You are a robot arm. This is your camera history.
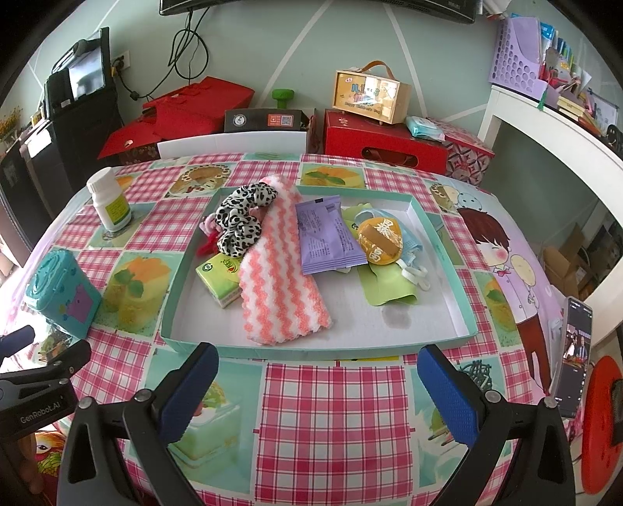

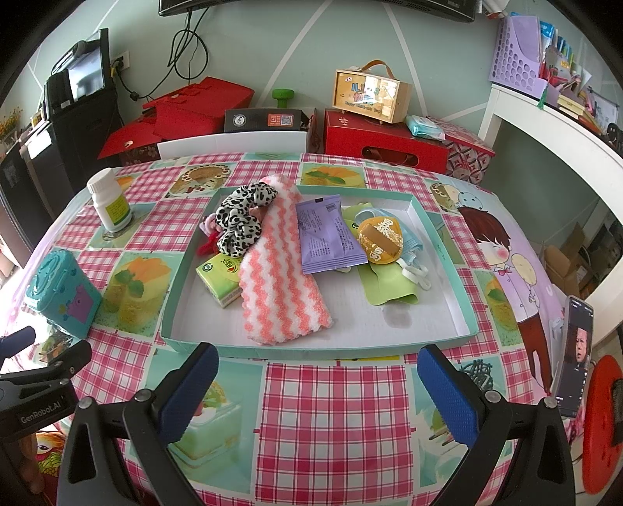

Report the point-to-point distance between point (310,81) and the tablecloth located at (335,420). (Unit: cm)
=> Approx. 85.1cm.
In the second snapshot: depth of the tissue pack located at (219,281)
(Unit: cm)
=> Approx. 21.2cm.
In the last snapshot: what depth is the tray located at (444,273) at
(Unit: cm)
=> Approx. 25.2cm.
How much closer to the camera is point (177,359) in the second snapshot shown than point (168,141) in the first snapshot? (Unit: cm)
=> 27.8cm.
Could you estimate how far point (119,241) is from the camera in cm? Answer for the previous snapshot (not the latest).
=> Approx. 27.9cm.
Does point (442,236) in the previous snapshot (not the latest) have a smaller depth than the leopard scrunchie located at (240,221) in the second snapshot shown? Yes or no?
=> No.
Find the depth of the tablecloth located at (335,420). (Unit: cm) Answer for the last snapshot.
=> Approx. 16.4cm.
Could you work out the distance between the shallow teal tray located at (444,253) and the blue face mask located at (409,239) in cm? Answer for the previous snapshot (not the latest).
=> Approx. 4.8cm.
